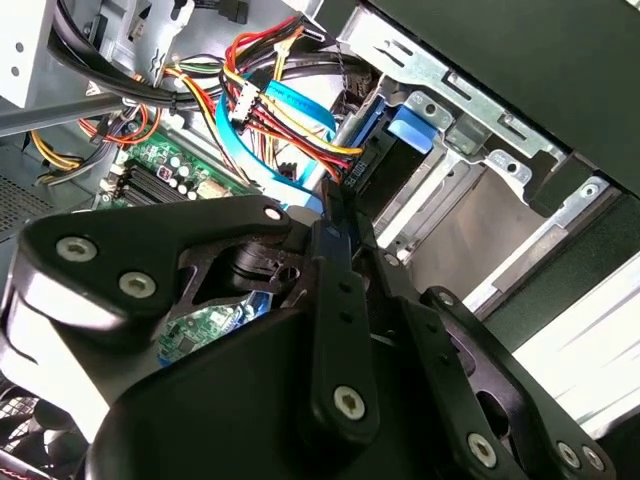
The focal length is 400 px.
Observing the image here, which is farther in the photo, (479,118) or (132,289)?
(479,118)

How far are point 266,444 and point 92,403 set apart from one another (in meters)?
0.029

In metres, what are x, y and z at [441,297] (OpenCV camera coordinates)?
(0.037, 0.018, 0.119)

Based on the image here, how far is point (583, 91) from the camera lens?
114mm

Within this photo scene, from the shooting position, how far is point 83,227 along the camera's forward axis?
0.076 metres

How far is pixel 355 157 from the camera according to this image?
0.153m

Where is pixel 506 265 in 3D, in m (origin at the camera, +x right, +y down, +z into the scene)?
(0.070, 0.010, 0.147)

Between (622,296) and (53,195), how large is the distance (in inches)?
18.93

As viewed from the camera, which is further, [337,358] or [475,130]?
[475,130]

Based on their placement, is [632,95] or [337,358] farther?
[632,95]

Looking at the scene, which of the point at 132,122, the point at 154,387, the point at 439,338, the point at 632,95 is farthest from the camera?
the point at 132,122

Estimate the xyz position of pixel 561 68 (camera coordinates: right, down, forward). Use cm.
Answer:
(6.9, -4.9, 11.2)

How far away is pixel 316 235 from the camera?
0.387 ft

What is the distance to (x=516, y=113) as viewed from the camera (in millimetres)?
123

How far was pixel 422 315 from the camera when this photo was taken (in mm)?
97

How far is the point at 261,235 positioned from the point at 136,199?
0.265 meters

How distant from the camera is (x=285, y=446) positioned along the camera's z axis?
0.061 meters

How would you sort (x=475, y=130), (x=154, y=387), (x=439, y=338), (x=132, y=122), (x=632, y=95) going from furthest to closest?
(x=132, y=122) → (x=475, y=130) → (x=632, y=95) → (x=439, y=338) → (x=154, y=387)

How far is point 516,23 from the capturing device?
0.109 metres

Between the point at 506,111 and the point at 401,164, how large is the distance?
41 millimetres

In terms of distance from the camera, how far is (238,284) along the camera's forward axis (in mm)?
113

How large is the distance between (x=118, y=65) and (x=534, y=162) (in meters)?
0.248
